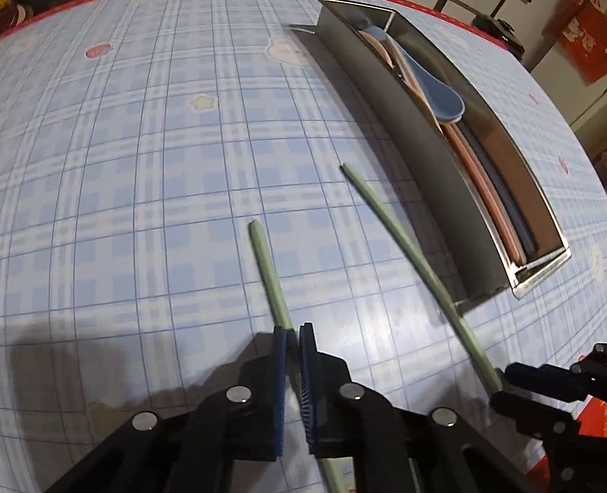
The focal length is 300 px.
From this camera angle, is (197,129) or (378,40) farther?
(378,40)

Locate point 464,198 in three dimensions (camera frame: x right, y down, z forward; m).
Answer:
(0.088, -0.027, 0.145)

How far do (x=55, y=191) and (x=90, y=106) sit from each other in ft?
0.242

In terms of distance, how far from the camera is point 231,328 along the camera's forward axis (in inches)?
5.01

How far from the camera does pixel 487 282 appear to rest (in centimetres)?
14.2

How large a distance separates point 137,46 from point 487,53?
0.542 metres

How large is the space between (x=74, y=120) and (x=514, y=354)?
1.126ft

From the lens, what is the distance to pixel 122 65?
0.177m

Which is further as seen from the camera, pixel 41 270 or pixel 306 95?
pixel 306 95

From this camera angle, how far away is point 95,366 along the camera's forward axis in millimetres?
104

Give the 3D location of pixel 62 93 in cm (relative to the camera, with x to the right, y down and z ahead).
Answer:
(-18.9, -12.6, 15.6)

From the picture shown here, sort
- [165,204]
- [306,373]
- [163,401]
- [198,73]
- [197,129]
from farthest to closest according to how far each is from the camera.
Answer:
1. [198,73]
2. [197,129]
3. [165,204]
4. [163,401]
5. [306,373]

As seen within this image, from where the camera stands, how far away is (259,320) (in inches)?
5.19

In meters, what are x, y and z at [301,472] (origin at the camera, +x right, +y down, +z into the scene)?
(0.000, 0.103, 0.108)

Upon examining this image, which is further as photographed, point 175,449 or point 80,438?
point 80,438

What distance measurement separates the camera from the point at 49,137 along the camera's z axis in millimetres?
140

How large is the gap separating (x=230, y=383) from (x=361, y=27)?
12.85 inches

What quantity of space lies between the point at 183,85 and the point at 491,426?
1.006ft

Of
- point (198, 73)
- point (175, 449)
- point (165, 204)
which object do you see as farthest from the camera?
point (198, 73)

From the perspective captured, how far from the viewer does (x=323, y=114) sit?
0.192 metres

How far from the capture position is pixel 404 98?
0.542 ft

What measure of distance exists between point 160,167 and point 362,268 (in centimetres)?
12.4

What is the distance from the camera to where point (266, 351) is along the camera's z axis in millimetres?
127
